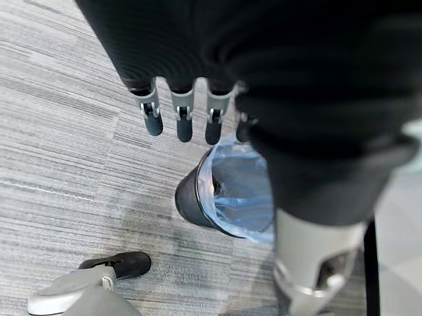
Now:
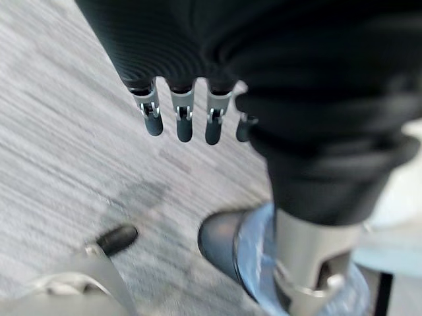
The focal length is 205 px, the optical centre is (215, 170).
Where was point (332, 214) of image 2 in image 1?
on the gripper
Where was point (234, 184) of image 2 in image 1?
[197, 149]
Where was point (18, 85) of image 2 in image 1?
out of view
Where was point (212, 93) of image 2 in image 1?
on the gripper
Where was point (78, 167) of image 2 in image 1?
[23, 177]
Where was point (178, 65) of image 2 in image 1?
on the gripper
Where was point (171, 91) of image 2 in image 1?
on the gripper
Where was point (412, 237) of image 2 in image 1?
hidden
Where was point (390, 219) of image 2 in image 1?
hidden
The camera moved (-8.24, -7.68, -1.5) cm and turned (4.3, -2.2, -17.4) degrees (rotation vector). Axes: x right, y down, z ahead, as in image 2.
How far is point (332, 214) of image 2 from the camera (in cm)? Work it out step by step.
Match in image 1: it moves with the camera, so can't triangulate
Depth ≈ 5.8 cm
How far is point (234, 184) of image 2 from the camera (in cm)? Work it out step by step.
Match in image 1: (197, 149)
Lens distortion: small
Without the rotation = (197, 149) rotated by (-4.3, 2.2, 17.4) degrees = (210, 161)
Shift in x = 210 − 234 = -24 px
Pixels from centre = 210 − 215 = -5 px
Depth = (focal length × move right − pixels from centre × move ahead) ÷ shift = (205 × (-8.24) − (-5) × (-1.5)) ÷ (-24) = (-1689.2 − 7.5) ÷ (-24) = -1696.7 ÷ (-24) = 70.7 cm
